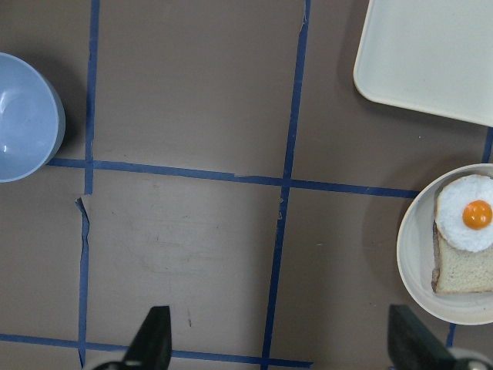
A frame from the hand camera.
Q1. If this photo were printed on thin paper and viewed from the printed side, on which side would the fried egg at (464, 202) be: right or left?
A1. right

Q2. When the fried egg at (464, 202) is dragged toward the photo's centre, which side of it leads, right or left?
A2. left

